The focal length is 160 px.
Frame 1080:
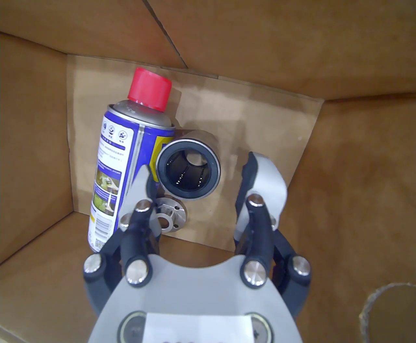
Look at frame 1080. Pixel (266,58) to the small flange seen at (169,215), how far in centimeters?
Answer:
18.4 cm.
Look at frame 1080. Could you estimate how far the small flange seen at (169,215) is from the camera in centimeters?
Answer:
19.5 cm.
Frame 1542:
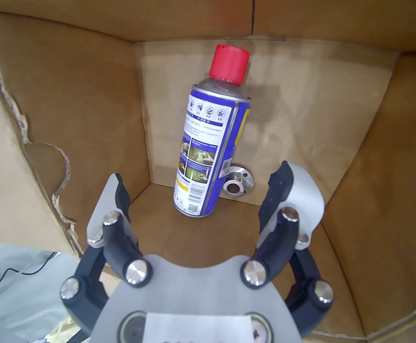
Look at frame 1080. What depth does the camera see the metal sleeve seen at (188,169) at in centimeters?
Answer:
15.5 cm.
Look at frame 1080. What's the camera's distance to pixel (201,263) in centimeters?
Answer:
19.7 cm.
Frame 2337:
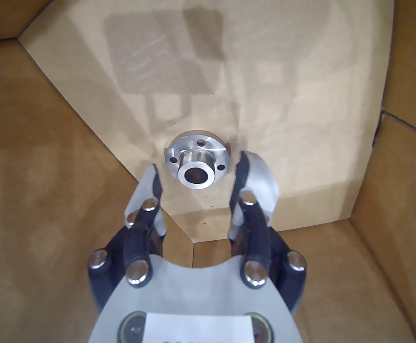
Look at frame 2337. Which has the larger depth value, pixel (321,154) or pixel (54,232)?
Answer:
Pixel (321,154).
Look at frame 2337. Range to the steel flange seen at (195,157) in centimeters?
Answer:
12.0 cm.
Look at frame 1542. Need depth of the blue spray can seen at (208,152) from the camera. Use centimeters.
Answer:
16.0 cm.
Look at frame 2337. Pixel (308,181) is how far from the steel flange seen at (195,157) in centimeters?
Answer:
11.5 cm.
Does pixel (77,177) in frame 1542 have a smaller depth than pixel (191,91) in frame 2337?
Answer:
No.
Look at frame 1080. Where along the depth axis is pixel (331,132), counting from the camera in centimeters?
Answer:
13.4 cm.
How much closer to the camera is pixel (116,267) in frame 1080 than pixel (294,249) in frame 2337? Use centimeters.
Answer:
11.5 cm.
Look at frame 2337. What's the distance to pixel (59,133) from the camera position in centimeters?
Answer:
10.4 cm.
